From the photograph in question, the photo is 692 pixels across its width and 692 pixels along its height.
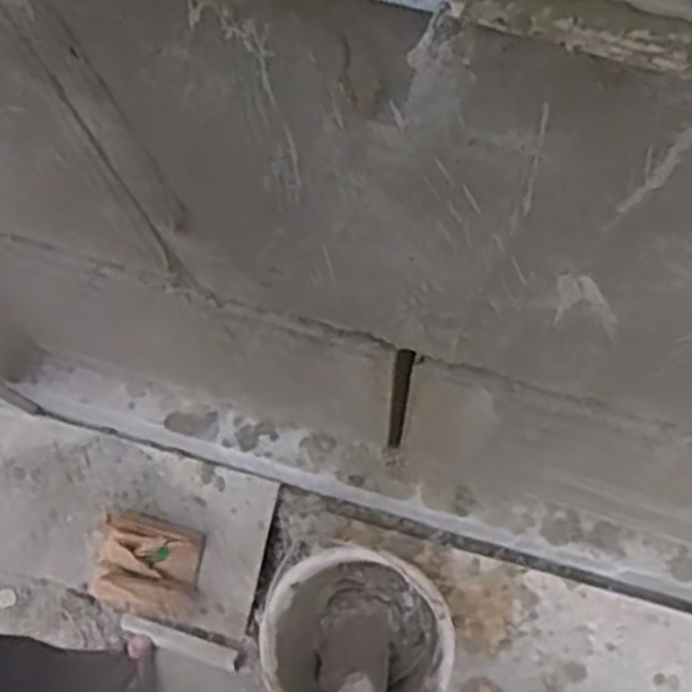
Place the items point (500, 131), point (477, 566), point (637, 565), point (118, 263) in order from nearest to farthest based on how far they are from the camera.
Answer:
1. point (500, 131)
2. point (118, 263)
3. point (637, 565)
4. point (477, 566)

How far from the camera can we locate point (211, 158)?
1.416 feet

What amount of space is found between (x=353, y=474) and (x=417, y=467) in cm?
8.1

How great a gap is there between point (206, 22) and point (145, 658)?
108.4 centimetres

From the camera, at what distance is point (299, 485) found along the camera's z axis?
1.231 metres

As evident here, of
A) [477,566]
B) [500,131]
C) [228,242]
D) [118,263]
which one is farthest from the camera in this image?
[477,566]

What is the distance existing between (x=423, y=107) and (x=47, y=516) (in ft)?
3.601

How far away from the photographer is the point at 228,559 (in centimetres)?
124.6

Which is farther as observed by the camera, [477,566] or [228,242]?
[477,566]

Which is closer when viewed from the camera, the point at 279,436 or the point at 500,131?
the point at 500,131

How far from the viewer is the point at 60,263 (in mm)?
714

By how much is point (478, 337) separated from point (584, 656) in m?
0.759

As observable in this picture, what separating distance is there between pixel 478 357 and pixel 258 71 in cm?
31.9

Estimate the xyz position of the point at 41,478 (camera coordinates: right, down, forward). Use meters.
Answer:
(-0.437, 0.191, 1.272)

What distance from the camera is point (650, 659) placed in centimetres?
114.4

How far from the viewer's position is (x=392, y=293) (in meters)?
0.540

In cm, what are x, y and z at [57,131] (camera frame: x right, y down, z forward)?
(-14.9, -11.1, 46.3)

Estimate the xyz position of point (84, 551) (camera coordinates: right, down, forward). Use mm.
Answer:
(-372, 292, 1257)

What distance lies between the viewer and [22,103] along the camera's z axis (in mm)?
442

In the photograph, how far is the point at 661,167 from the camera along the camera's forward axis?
0.323 metres

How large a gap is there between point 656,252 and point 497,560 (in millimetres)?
875

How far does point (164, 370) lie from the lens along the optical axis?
1040mm

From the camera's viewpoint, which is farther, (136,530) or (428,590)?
(136,530)
